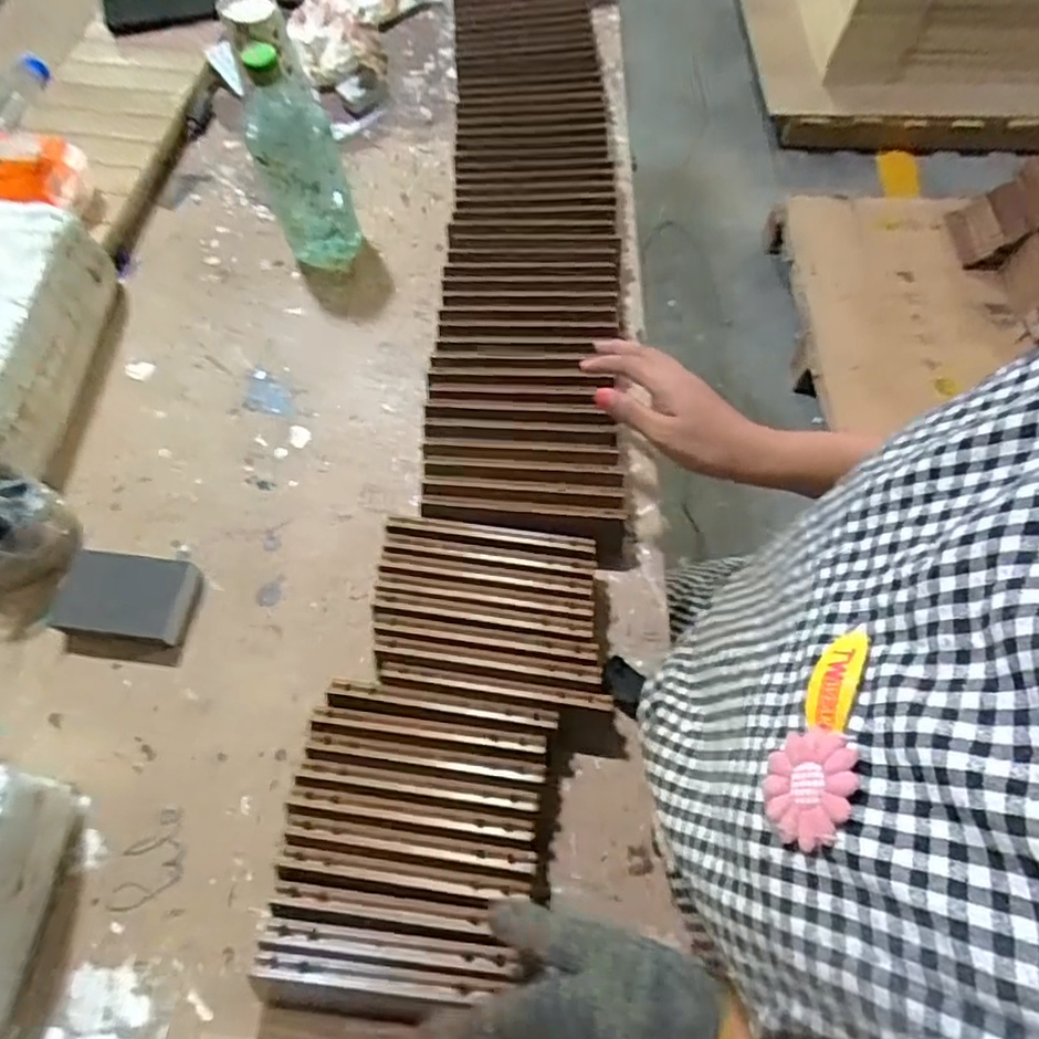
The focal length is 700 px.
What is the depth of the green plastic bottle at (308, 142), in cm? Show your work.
Endpoints: (258, 42), (332, 271)
Actual size ≈ 24.5 cm
Size in the image = √((332 − 258)² + (271 − 42)²) = 241 px
Distance from the camera = focal length × actual size / size in the image = 700 × 24.5 / 241 = 71.2 cm
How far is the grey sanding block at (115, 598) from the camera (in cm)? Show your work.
Endpoints: (57, 585), (196, 605)
Actual size ≈ 11.9 cm
Size in the image = √((196 − 57)² + (605 − 585)²) = 140 px
Distance from the camera = focal length × actual size / size in the image = 700 × 11.9 / 140 = 59.5 cm
